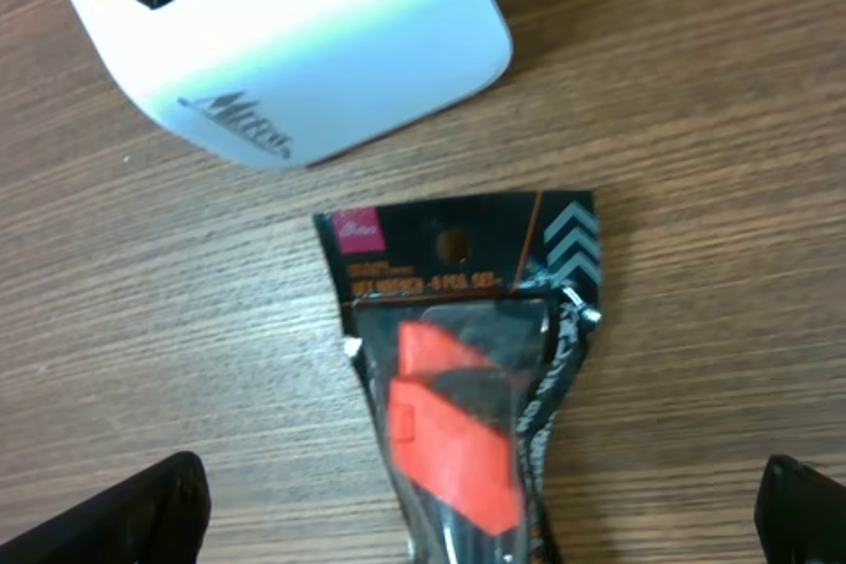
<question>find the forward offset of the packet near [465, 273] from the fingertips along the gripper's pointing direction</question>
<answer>0.075 m</answer>
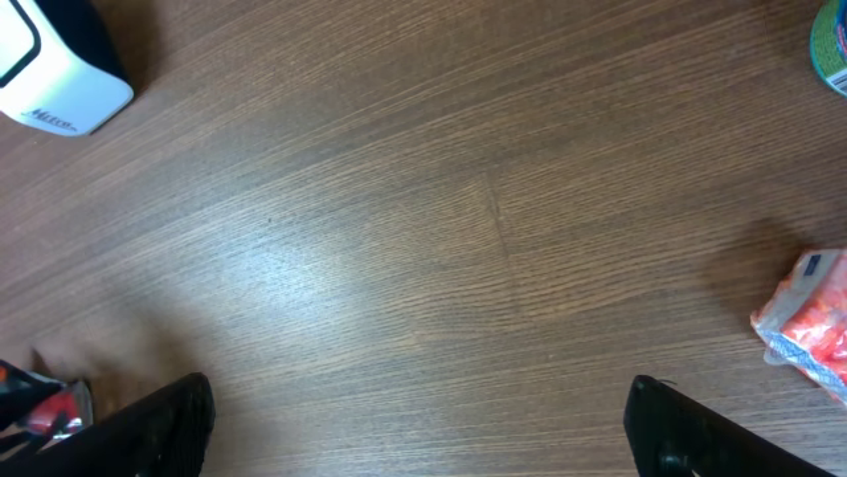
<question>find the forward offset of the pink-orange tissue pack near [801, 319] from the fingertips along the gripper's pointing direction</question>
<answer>0.095 m</answer>
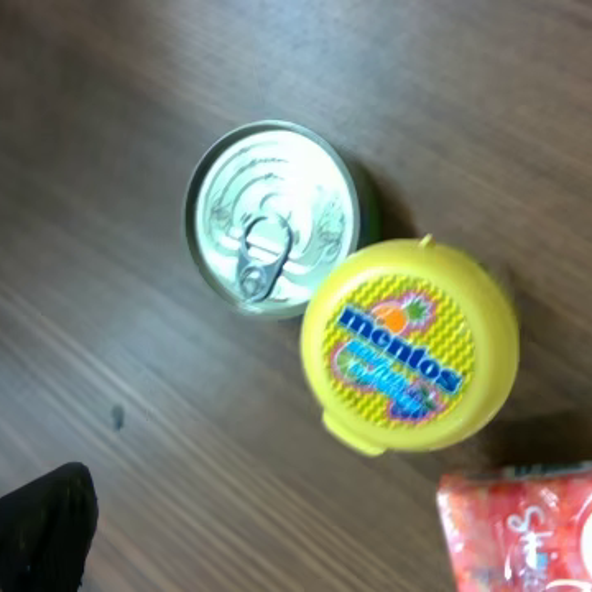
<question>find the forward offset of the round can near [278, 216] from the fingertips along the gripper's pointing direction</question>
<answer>0.128 m</answer>
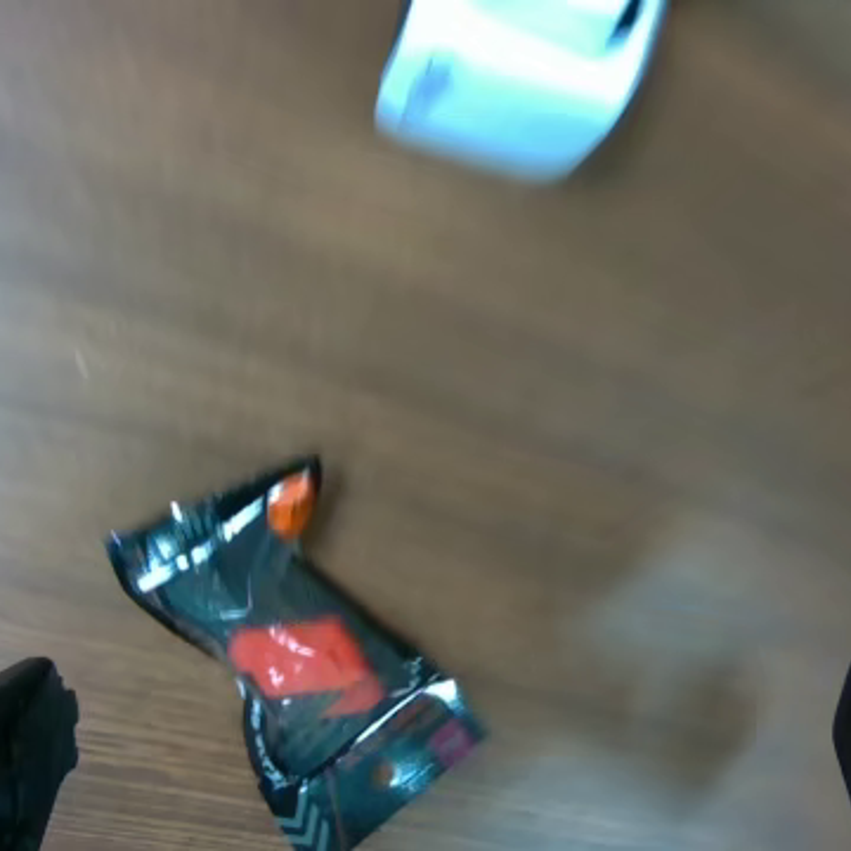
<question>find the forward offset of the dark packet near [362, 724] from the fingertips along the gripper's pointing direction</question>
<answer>0.135 m</answer>
